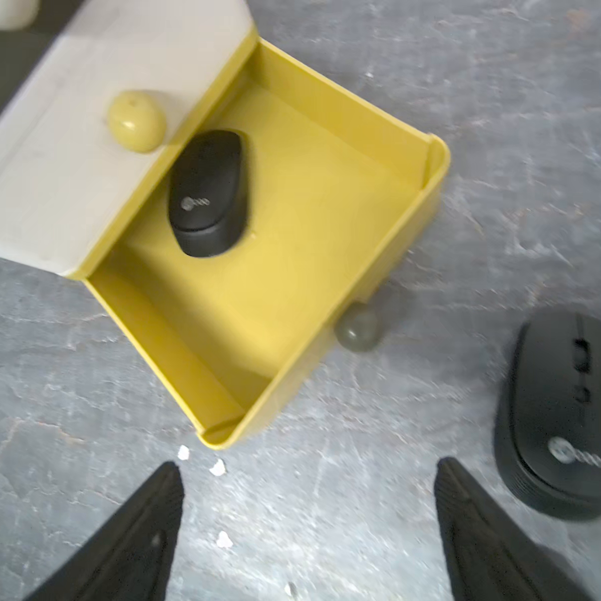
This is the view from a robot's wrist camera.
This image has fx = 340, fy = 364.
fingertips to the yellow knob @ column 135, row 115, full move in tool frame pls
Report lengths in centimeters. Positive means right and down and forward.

-8.5, -8.6, +12.6

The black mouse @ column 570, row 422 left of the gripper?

no

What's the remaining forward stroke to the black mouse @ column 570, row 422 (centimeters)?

5.7

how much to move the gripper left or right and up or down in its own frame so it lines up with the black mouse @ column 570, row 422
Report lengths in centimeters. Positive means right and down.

+12.7, +3.6

